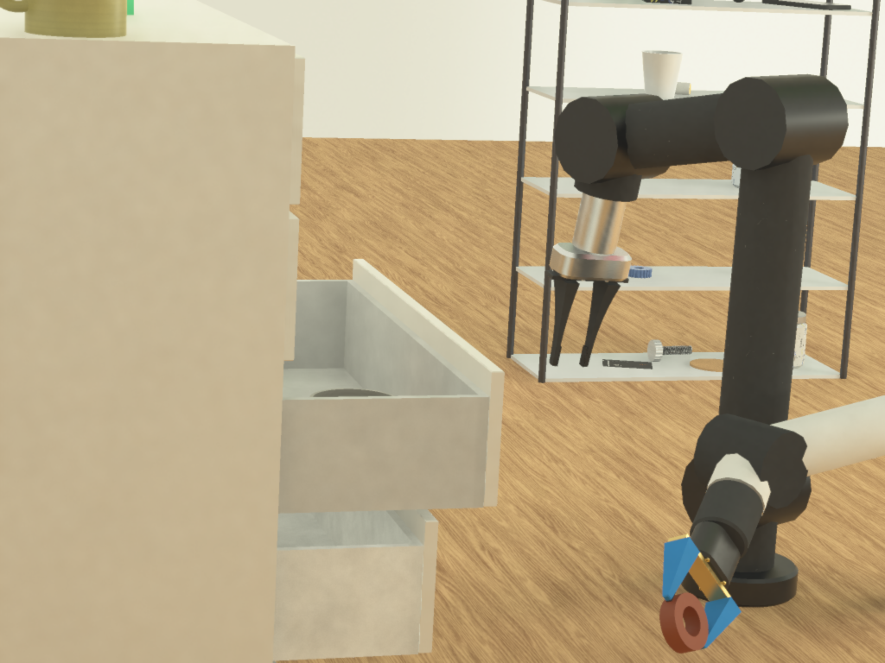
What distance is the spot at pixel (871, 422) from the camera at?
2.55 meters.
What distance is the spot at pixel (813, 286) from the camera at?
3.86 meters.
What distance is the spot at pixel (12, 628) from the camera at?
1.91 meters.
